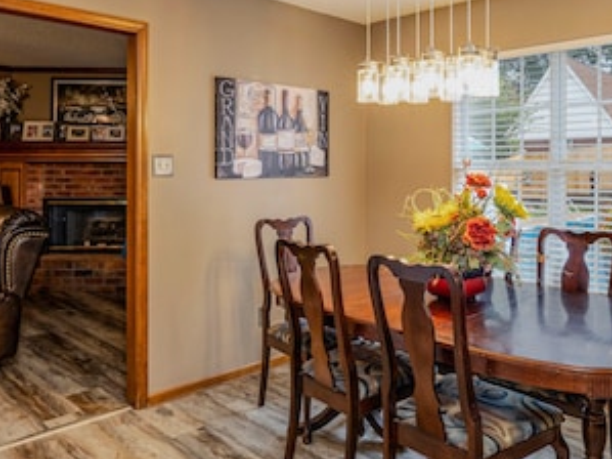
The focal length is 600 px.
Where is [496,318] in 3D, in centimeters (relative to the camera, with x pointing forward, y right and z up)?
(222, 72, -33)

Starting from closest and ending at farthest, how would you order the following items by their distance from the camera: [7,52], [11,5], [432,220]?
[432,220] < [11,5] < [7,52]

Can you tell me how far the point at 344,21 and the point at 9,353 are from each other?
318 centimetres

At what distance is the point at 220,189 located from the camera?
3739 millimetres

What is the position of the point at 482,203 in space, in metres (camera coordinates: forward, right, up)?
(2.47, 0.76, 0.11)

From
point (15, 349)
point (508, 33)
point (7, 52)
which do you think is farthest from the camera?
point (7, 52)

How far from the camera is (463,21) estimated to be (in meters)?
3.82

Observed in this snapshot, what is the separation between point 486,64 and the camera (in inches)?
92.9

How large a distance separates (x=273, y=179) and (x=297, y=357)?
5.21ft

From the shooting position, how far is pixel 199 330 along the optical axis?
3.74 meters

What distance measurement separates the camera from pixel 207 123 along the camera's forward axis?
365cm

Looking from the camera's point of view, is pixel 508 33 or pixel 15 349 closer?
pixel 508 33

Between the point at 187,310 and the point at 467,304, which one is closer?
the point at 467,304

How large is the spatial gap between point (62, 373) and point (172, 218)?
4.42 ft

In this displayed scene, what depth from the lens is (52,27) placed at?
4720mm

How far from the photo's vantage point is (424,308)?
6.19 feet

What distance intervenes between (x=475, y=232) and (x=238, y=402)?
187 cm

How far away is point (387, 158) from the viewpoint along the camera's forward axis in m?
4.35

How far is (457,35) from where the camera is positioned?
152 inches

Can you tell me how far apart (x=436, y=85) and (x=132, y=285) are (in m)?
2.05

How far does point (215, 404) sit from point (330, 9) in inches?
104

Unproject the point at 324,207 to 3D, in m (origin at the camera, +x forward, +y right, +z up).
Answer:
(4.29, 0.15, 0.17)

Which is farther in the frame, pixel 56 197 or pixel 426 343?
pixel 56 197
